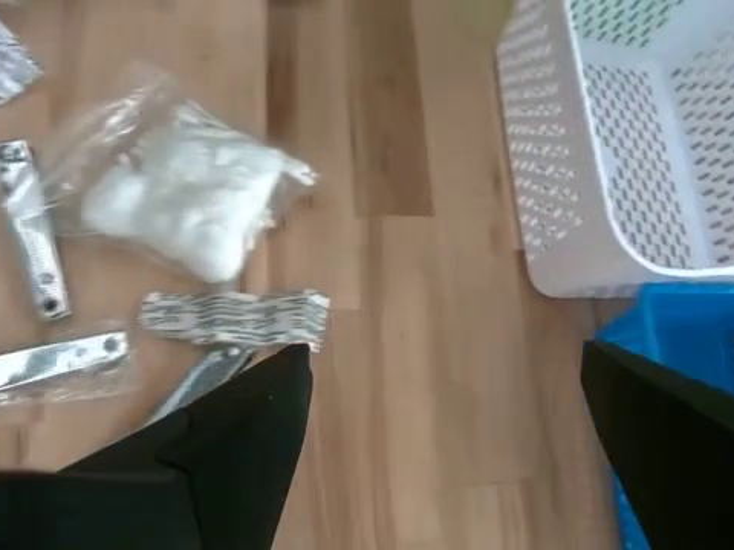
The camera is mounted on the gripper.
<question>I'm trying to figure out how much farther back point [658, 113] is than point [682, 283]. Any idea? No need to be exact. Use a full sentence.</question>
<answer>Taking point [682, 283] as the reference, point [658, 113] is farther away by 109 millimetres.</answer>
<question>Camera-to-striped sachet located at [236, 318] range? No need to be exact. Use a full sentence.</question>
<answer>From the viewpoint of this photo, the striped sachet located at [236, 318] is 222 millimetres away.</answer>
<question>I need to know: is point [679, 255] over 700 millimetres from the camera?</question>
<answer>no</answer>
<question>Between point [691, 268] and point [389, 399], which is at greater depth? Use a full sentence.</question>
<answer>As for point [691, 268] and point [389, 399], the farther away is point [691, 268].</answer>
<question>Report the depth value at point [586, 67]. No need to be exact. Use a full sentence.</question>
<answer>The z-distance from the camera to point [586, 67] is 316 millimetres.</answer>
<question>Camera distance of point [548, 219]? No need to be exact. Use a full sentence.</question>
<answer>The distance between the camera and point [548, 219] comes out to 237 millimetres.</answer>
